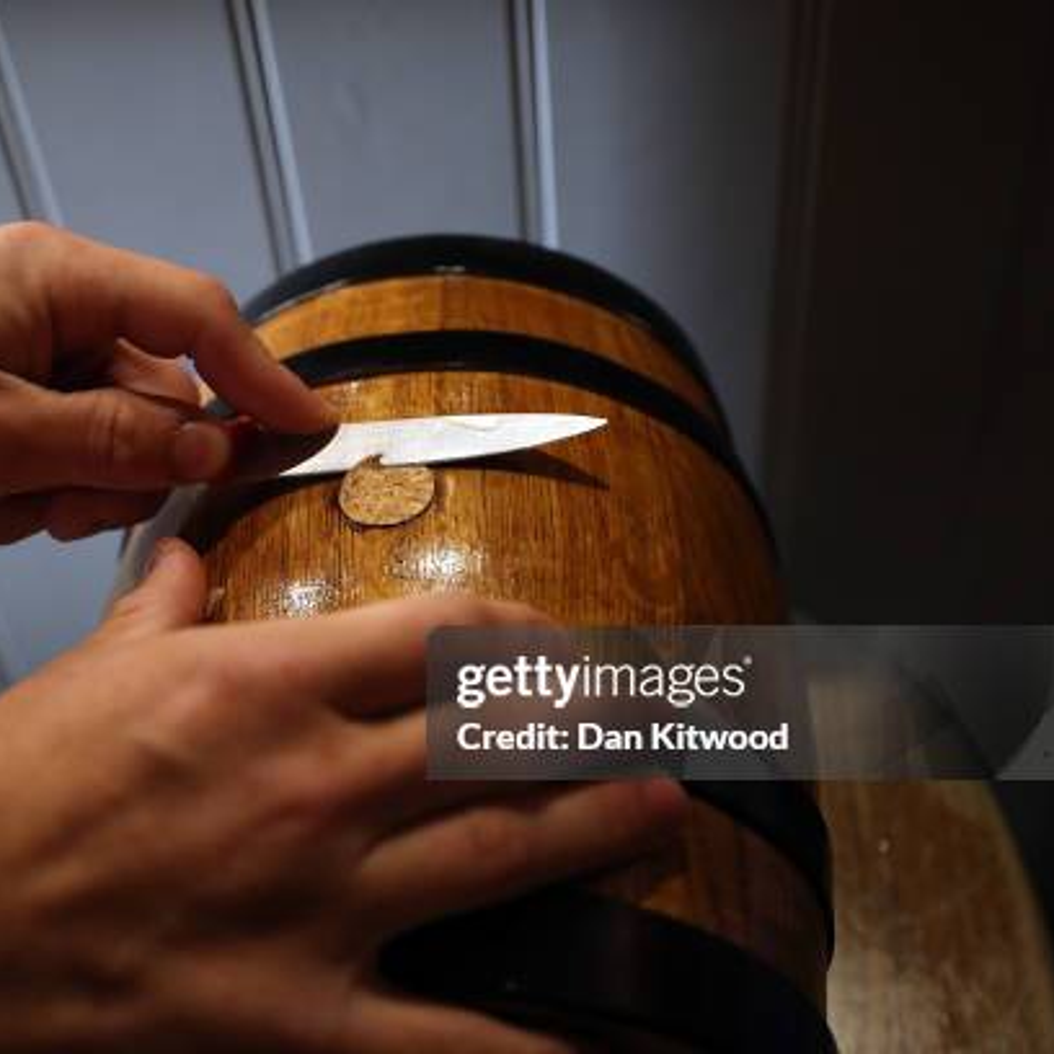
Operator: Estimate the actual length of the knife blade at [396, 443]. [millimetres]
Robot: 103
